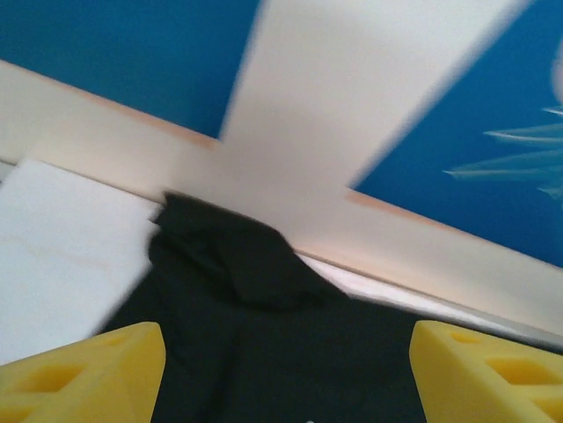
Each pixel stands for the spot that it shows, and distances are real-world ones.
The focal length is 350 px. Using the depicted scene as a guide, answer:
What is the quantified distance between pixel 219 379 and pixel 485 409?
29.5 cm

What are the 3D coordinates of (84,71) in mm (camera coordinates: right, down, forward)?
(-149, -104, 257)

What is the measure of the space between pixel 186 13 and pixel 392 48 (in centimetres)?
12.7

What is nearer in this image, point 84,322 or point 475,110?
point 475,110

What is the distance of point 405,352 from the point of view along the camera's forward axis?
0.395m

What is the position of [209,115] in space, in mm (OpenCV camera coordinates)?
(-57, -76, 273)

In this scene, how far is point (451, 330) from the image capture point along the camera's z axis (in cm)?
8.4

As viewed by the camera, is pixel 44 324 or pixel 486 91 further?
pixel 44 324

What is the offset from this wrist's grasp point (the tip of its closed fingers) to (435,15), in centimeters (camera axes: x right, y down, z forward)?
(8.3, -14.2, 9.5)

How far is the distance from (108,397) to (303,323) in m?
0.316

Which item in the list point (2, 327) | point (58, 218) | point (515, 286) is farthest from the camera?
point (515, 286)

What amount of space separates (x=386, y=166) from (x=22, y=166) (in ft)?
1.184

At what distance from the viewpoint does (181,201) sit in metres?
0.366

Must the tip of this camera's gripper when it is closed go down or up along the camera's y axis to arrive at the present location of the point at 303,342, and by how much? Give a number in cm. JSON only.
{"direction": "down", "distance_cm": 10.1}

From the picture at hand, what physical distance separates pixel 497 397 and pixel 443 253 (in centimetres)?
35.3

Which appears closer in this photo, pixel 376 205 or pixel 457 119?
pixel 457 119

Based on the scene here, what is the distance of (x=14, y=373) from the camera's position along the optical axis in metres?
0.066

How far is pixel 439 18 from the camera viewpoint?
0.190m

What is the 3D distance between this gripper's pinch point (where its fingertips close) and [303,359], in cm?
28.1

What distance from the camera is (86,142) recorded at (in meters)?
0.324

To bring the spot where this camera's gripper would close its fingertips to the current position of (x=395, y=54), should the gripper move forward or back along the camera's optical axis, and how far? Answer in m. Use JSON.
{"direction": "forward", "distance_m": 0.116}

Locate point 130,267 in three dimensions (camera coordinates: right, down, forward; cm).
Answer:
(-14.9, 5.6, 33.9)

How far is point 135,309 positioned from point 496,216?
346 millimetres

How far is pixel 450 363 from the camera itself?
73 millimetres

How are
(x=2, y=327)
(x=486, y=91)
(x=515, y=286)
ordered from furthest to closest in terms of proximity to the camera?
(x=515, y=286) > (x=2, y=327) > (x=486, y=91)

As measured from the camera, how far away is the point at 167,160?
0.327 m

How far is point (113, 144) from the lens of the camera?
31.9cm
